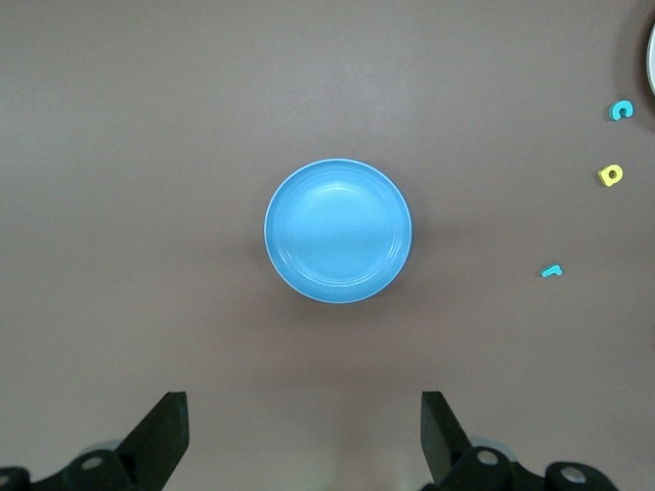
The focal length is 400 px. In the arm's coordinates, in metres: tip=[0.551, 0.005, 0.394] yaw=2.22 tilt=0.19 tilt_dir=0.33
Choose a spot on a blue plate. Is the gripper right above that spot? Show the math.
Blue plate: pixel (338, 225)
Going straight down, the gripper lands at: (339, 220)
Error right in the picture ≈ -0.002 m
Error up in the picture ≈ -0.007 m
Picture right, in the arm's axes = (cos(yaw), sin(yaw)) = (cos(2.22), sin(2.22)) = (-0.605, 0.797)
Picture up, in the arm's axes = (-sin(yaw), cos(yaw)) = (-0.797, -0.605)
Move = error right * picture right + error up * picture up = -0.002 * (-0.605, 0.797) + (-0.007) * (-0.797, -0.605) = (0.007, 0.003) m
Target = tip + move = (0.551, 0.005) + (0.007, 0.003) = (0.558, 0.008) m
Distance to move = sqrt(0.007^2 + 0.003^2) = 0.008 m
Lined up (within 0.02 m)? 0.008 < 0.02, so yes
